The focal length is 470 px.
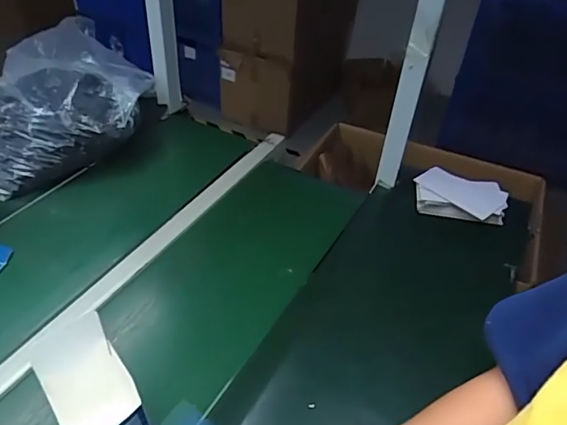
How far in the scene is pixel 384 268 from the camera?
853 mm

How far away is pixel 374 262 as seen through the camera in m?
0.861

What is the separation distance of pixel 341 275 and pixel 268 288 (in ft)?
0.694

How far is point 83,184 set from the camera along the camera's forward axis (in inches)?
38.49

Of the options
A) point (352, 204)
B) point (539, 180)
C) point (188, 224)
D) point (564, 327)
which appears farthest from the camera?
point (539, 180)

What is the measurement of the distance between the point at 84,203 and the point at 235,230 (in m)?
0.327

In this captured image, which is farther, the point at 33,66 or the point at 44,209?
the point at 33,66

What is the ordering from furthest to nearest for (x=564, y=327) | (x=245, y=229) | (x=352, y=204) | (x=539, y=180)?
(x=539, y=180)
(x=352, y=204)
(x=245, y=229)
(x=564, y=327)

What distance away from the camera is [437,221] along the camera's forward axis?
92.6 cm

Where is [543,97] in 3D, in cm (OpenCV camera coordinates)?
(103.4, -45.6, 194.7)

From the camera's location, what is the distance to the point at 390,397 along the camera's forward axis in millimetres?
621

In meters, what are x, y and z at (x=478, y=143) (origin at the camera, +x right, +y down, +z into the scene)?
(0.832, -0.296, 2.078)

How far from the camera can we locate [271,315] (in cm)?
97.0

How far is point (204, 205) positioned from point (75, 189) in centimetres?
28.0

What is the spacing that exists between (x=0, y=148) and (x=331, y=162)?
0.959m

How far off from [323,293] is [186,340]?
26.8cm

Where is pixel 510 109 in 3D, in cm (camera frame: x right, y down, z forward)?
(92.5, -42.1, 198.8)

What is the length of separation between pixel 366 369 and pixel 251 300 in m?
0.361

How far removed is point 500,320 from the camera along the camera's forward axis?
400 mm

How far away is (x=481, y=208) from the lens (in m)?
0.906

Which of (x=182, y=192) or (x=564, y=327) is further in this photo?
(x=182, y=192)

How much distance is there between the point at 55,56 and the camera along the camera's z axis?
3.338ft

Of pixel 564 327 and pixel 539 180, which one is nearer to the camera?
pixel 564 327
